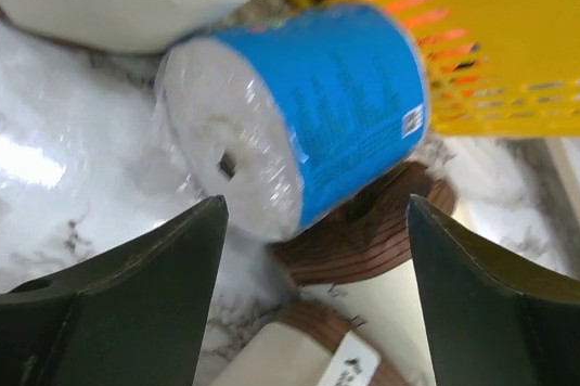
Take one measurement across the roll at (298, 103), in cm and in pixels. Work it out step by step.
Real size ≈ 9.2 cm
Opposite edges: (244, 27), (359, 189)
Apparent size = √((359 − 244)² + (189 − 27)²) = 199 px
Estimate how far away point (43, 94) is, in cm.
21.0
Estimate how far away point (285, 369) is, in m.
0.194
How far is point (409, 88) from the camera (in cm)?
22.3
